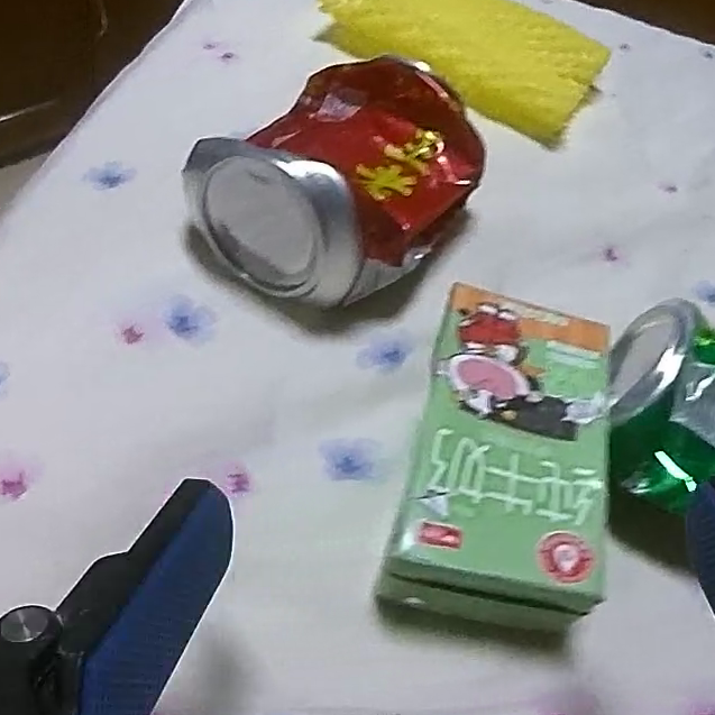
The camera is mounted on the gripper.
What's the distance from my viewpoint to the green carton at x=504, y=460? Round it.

16 cm

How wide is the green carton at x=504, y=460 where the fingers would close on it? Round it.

5 cm

